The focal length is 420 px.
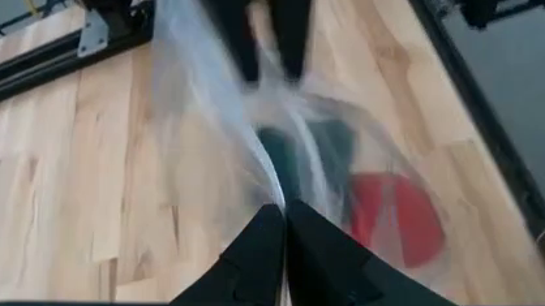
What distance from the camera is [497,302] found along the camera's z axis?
1.038 ft

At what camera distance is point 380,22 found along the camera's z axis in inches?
19.79

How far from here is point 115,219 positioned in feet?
1.526

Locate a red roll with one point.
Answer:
[395, 216]

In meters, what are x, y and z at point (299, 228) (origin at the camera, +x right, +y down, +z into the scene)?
(0.005, 0.016, 0.090)

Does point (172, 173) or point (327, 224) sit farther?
point (172, 173)

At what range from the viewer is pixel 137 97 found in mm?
564

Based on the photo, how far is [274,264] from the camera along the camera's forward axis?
7.2 centimetres

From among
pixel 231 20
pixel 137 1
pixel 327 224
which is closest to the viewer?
pixel 327 224

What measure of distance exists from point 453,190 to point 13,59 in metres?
0.711

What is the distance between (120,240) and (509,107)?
1.278m

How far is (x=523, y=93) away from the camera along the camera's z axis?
4.426ft

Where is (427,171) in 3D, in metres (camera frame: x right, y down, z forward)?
(0.138, 0.016, 0.388)

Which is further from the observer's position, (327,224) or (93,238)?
(93,238)

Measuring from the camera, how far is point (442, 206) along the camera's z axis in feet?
1.202

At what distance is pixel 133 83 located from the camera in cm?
58.2

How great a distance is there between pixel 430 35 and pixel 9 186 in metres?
0.564

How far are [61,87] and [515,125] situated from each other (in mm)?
1237
